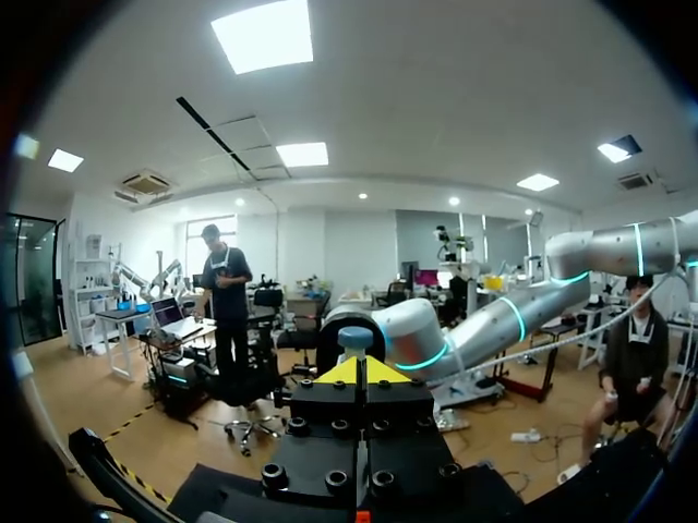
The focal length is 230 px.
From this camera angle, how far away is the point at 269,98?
1.42 meters

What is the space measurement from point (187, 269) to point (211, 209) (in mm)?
1925

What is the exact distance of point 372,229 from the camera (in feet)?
16.45

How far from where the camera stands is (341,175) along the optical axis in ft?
10.86

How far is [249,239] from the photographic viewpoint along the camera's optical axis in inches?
184.27

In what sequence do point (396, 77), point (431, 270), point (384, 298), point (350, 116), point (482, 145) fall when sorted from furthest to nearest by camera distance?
point (431, 270) → point (384, 298) → point (482, 145) → point (350, 116) → point (396, 77)

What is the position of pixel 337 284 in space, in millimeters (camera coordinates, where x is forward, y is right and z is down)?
(4849, -470, 257)

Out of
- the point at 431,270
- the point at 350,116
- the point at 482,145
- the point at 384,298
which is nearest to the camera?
the point at 350,116

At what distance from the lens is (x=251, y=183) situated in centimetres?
317.2

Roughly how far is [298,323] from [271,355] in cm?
115.4

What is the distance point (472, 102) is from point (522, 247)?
5277mm

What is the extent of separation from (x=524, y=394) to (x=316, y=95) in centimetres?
326.7

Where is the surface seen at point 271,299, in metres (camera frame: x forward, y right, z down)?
(2.105, -0.854, 0.254)

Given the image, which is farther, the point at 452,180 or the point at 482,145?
the point at 452,180

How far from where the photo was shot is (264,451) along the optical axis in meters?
1.11

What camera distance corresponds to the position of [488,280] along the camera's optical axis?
13.840 feet

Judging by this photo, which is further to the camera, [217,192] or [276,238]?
[276,238]

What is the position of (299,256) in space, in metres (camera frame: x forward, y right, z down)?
(4.724, -1.264, -0.337)

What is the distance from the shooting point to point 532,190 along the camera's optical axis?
337.1cm

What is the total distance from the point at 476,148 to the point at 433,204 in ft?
7.34

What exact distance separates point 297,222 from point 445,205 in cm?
321.3

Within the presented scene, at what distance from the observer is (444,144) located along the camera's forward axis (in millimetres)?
2333

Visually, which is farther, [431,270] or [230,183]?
[431,270]
